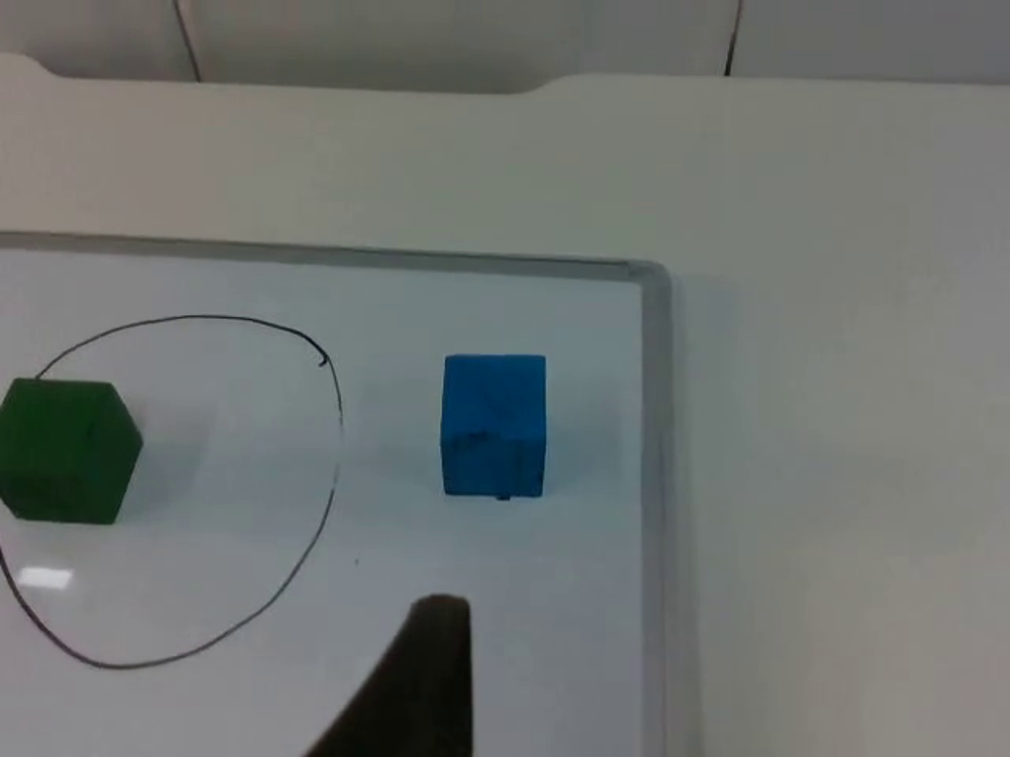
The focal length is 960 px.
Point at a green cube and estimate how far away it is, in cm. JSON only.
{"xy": [62, 450], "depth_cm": 43.7}
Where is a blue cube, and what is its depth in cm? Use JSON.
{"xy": [494, 425], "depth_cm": 43.9}
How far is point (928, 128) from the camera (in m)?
0.65
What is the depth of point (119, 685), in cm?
42.3
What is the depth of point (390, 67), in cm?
73.7
